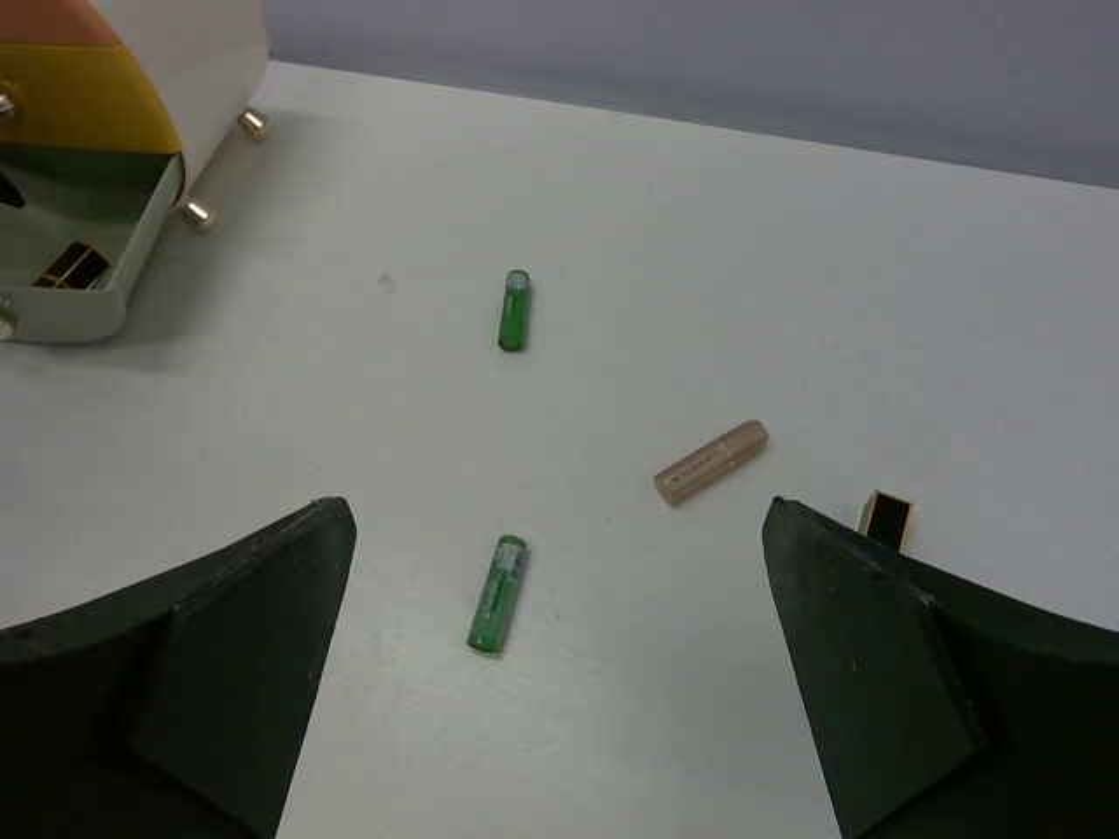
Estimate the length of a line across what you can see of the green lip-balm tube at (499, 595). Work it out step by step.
Physical size ≈ 6.7 cm
Endpoints: (482, 651), (517, 539)
Apparent size = sqrt((517 - 482)^2 + (651 - 539)^2) = 117 px
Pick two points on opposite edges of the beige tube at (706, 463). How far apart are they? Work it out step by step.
Physical size ≈ 8.2 cm
Endpoints: (659, 493), (765, 428)
Apparent size = sqrt((765 - 659)^2 + (493 - 428)^2) = 124 px
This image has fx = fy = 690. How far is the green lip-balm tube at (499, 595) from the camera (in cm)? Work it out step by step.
Depth = focal length * physical size / apparent size = 690 * 6.7 / 117 = 39.5 cm
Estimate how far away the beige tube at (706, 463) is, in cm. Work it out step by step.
Depth = focal length * physical size / apparent size = 690 * 8.2 / 124 = 45.6 cm
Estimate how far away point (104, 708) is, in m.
0.070
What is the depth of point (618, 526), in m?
0.432
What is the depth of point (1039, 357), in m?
0.482
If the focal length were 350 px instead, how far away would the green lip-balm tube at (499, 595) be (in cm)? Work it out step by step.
Depth = focal length * physical size / apparent size = 350 * 6.7 / 117 = 20.0 cm
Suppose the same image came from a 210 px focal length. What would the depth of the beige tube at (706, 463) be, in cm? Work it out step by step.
Depth = focal length * physical size / apparent size = 210 * 8.2 / 124 = 13.9 cm
